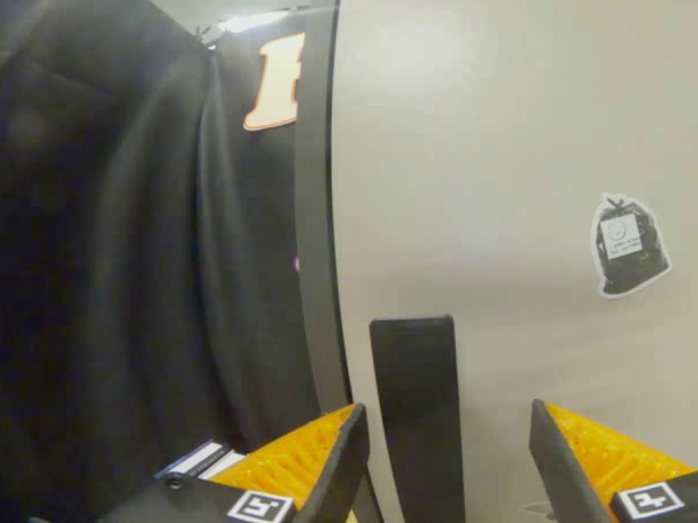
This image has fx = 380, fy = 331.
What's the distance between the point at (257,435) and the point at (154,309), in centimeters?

About 37.4 centimeters apart.

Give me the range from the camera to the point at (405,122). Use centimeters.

About 15.8 centimeters from the camera.

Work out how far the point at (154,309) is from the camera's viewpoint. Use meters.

0.687 meters from the camera.

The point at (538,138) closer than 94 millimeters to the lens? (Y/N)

N

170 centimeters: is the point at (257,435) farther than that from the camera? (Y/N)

N

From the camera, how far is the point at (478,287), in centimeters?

Depth: 15.3 centimeters.

